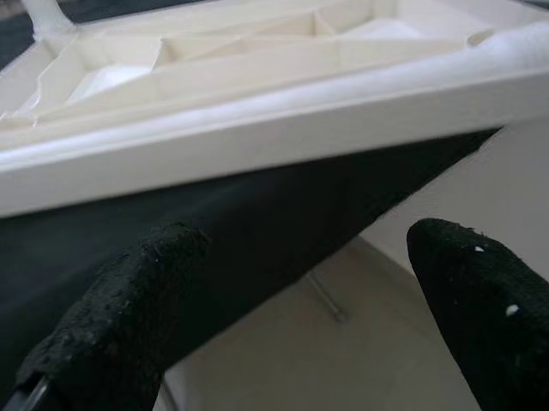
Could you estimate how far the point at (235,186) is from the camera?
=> Approximately 8.1 inches
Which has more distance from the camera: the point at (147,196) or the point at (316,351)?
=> The point at (316,351)
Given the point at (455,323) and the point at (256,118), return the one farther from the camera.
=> The point at (256,118)
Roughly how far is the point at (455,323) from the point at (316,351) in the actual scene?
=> Approximately 31.8 inches
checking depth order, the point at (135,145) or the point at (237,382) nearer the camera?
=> The point at (135,145)
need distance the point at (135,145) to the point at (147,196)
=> Approximately 1.4 inches
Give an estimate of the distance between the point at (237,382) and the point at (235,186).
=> Approximately 29.0 inches
